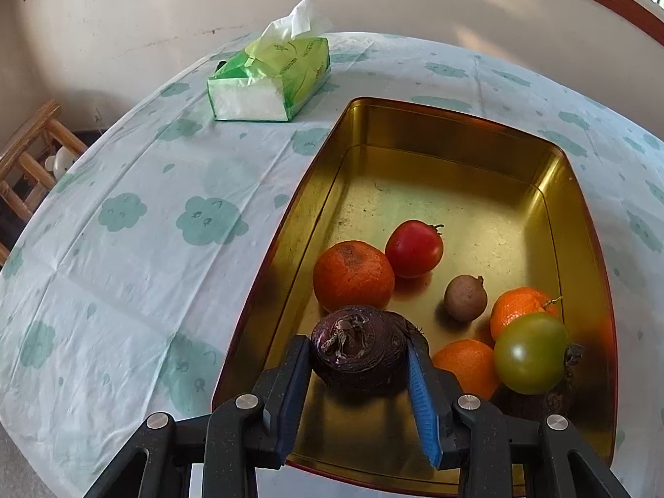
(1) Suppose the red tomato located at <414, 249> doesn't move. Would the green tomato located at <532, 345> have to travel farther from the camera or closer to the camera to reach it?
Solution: farther
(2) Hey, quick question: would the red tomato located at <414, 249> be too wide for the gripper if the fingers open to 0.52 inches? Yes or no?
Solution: yes
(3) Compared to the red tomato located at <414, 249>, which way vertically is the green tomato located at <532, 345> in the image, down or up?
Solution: down
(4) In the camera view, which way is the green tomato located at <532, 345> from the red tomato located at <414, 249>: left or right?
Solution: right
